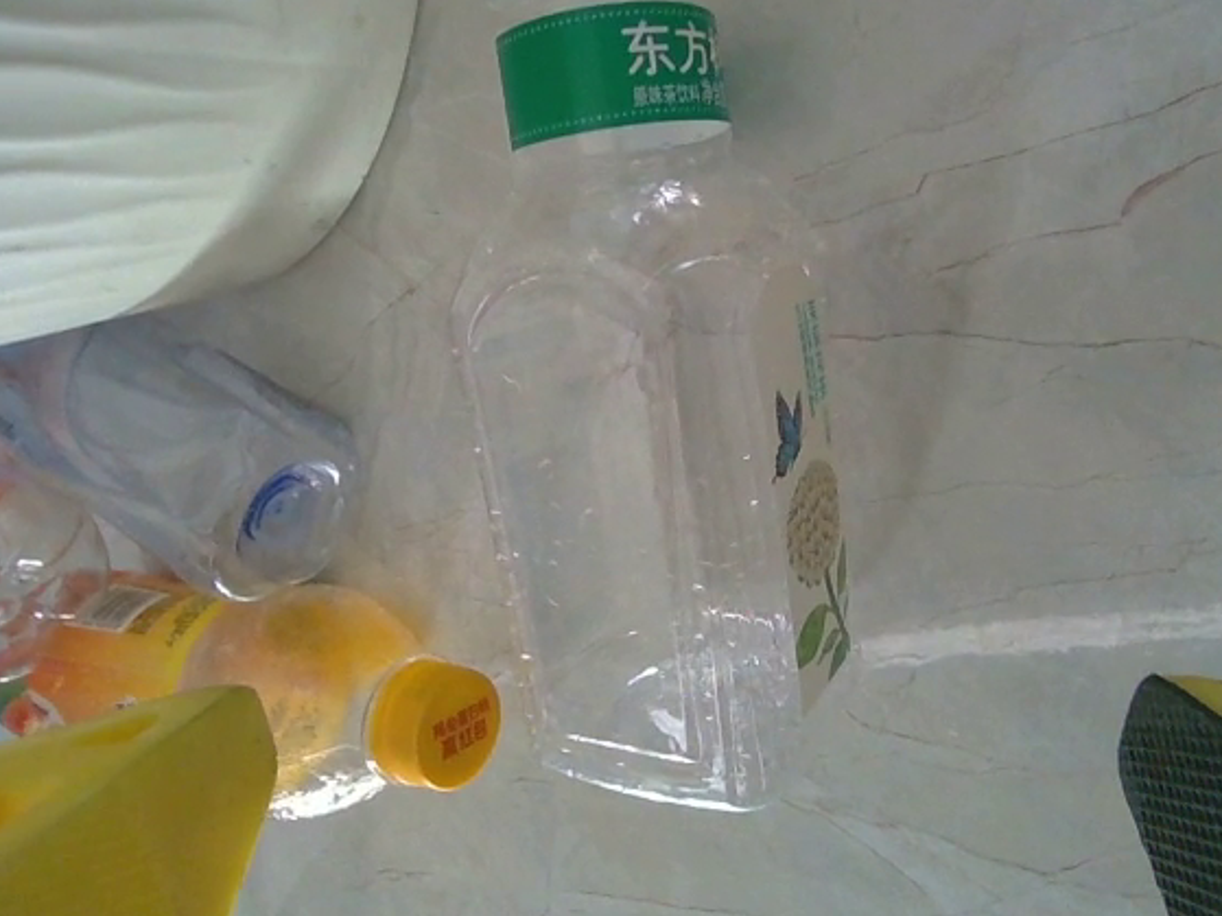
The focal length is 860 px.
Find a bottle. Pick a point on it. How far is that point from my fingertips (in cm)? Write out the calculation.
Where the fingertips would meet: pixel (696, 726), depth ≈ 9.3 cm
Bottle: pixel (637, 313), depth ≈ 13.0 cm
Forward = object depth - fingertip depth = 13.0 - 9.3 = 3.7 cm
Right of the fingertips ≈ -0.8 cm
Down from the fingertips ≈ -4.9 cm
Straight-line distance = √(forward² + right² + down²) = √(3.7² + (-0.8)² + (-4.9)²) = 6.2 cm
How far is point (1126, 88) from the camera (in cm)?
13.9
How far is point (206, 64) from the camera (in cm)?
15.8
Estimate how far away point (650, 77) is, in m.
0.14
